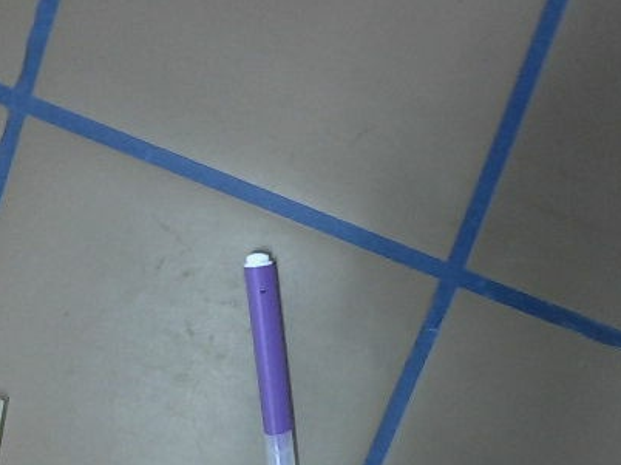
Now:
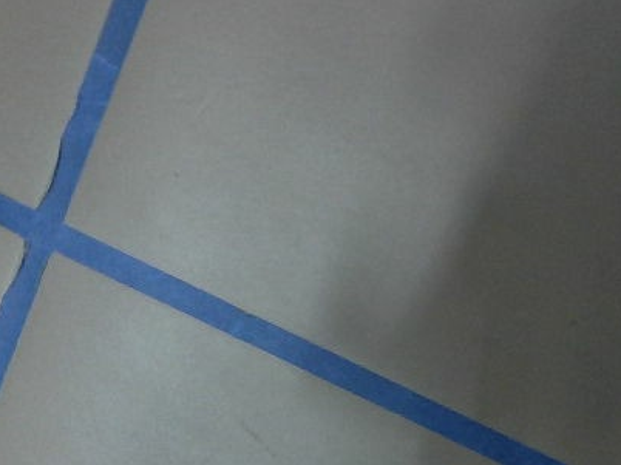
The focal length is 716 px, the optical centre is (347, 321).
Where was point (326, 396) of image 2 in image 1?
[211, 197]
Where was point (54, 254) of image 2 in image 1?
[28, 116]
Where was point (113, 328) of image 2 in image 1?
[69, 163]
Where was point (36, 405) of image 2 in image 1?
[21, 221]
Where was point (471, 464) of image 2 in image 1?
[309, 236]
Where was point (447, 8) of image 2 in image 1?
out of view
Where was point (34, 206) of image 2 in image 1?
[12, 85]
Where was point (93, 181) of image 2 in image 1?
[50, 66]
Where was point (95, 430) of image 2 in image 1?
[61, 235]
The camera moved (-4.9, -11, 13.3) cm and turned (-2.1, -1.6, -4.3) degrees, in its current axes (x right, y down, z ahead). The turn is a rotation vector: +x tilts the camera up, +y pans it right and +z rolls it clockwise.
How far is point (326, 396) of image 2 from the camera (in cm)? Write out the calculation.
In image 1: (211, 197)
Lens distortion: small
With the camera's turn undone = (211, 197) rotated by (2.1, 1.6, 4.3) degrees = (241, 161)
Disparity in y = 161 - 396 = -235 px
Pixels from centre = 161 - 321 = -160 px
Depth = (focal length · move down - pixels from centre · move ahead) / disparity = (716 · (-11) - (-160) · 13.3) / (-235) = (-7876 - (-2128)) / (-235) = -5748 / (-235) = 24.5 cm
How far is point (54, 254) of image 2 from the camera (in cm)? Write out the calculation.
In image 1: (28, 116)
Lens distortion: small
With the camera's turn undone = (28, 116) rotated by (2.1, 1.6, 4.3) degrees = (65, 67)
Disparity in y = 67 - 254 = -187 px
Pixels from centre = 67 - 321 = -254 px
Depth = (focal length · move down - pixels from centre · move ahead) / disparity = (716 · (-11) - (-254) · 13.3) / (-187) = (-7876 - (-3378.2)) / (-187) = -4497.8 / (-187) = 24.1 cm
